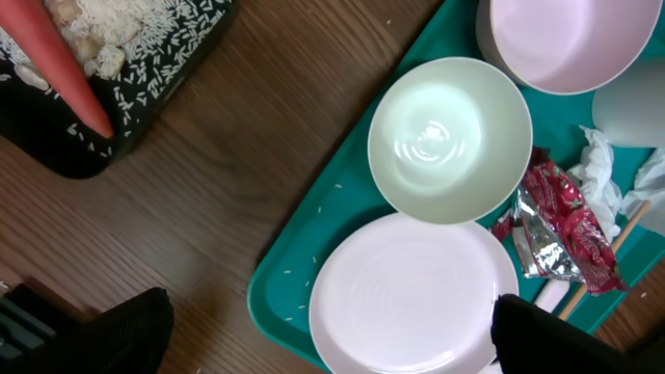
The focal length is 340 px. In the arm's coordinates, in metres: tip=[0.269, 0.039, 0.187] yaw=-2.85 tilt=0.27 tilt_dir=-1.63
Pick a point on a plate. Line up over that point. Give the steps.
Plate: at (413, 296)
Spot straight below the gripper: (311, 185)
Gap right in the picture ≈ 0.093 m
Gap up in the picture ≈ -0.108 m
Picture right, in the arm's axes = (cos(yaw), sin(yaw)) = (cos(-2.85), sin(-2.85)) = (-0.958, -0.287)
Picture up, in the arm's axes = (-sin(yaw), cos(yaw)) = (0.287, -0.958)
Move = gap right × picture right + gap up × picture up = 0.093 × (-0.958, -0.287) + (-0.108) × (0.287, -0.958) = (-0.120, 0.077) m
Goal = tip + move = (0.269, 0.039) + (-0.120, 0.077) = (0.149, 0.116) m
Length of the move = √((-0.120)² + 0.077²) = 0.143 m
Lined up before the move (within 0.02 m)? 0.143 ≥ 0.02, so no
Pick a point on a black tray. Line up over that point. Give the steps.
Black tray: at (136, 124)
Spot straight below the gripper: (311, 185)
Gap right in the picture ≈ -0.135 m
Gap up in the picture ≈ 0.047 m
Picture right, in the arm's axes = (cos(yaw), sin(yaw)) = (cos(-2.85), sin(-2.85)) = (-0.958, -0.287)
Picture up, in the arm's axes = (-sin(yaw), cos(yaw)) = (0.287, -0.958)
Move = gap right × picture right + gap up × picture up = -0.135 × (-0.958, -0.287) + 0.047 × (0.287, -0.958) = (0.143, -0.006) m
Goal = tip + move = (0.269, 0.039) + (0.143, -0.006) = (0.412, 0.033) m
Length of the move = √(0.143² + (-0.006)²) = 0.143 m
Lined up before the move (within 0.02 m)? 0.143 ≥ 0.02, so no
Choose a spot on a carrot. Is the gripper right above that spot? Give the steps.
Carrot: at (68, 62)
Spot straight below the gripper: (311, 185)
Gap right in the picture ≈ -0.168 m
Gap up in the picture ≈ 0.089 m
Picture right, in the arm's axes = (cos(yaw), sin(yaw)) = (cos(-2.85), sin(-2.85)) = (-0.958, -0.287)
Picture up, in the arm's axes = (-sin(yaw), cos(yaw)) = (0.287, -0.958)
Move = gap right × picture right + gap up × picture up = -0.168 × (-0.958, -0.287) + 0.089 × (0.287, -0.958) = (0.186, -0.037) m
Goal = tip + move = (0.269, 0.039) + (0.186, -0.037) = (0.455, 0.002) m
Length of the move = √(0.186² + (-0.037)²) = 0.190 m
Lined up (within 0.02 m)? 0.190 ≥ 0.02, so no
